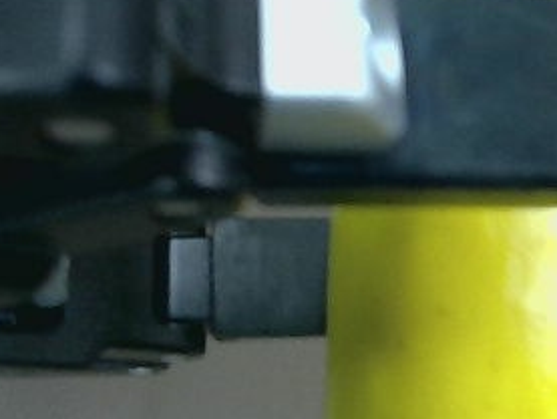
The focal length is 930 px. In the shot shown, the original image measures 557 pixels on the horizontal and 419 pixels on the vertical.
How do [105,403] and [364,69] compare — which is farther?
[105,403]

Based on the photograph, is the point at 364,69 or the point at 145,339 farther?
the point at 145,339

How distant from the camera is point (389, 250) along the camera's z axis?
116mm

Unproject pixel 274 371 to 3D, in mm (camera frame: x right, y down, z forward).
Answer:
(-2, 78, 461)

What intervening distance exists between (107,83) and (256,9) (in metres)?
0.019

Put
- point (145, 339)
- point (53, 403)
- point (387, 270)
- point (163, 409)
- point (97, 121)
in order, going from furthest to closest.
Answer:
1. point (53, 403)
2. point (163, 409)
3. point (145, 339)
4. point (387, 270)
5. point (97, 121)

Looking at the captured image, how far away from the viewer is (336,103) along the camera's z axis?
8.0cm

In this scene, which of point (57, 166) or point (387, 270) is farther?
point (387, 270)

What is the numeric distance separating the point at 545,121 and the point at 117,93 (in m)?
0.044

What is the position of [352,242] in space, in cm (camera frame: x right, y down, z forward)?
(1.0, 0.4, 12.1)

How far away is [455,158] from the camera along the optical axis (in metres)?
0.087

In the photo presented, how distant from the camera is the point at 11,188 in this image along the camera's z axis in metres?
0.092

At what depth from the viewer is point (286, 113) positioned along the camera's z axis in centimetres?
8.1

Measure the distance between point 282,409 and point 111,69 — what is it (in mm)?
405

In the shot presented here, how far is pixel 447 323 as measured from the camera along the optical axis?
0.112m

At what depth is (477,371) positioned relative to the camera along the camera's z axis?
111 mm

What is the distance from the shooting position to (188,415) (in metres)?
0.486

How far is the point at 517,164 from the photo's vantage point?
0.088m

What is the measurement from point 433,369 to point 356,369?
1.1cm

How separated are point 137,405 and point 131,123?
451 millimetres

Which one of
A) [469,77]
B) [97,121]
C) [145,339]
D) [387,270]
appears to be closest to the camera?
[97,121]

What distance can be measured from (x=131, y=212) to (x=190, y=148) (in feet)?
0.038

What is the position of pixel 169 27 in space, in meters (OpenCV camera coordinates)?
(-0.008, -0.014, 0.071)
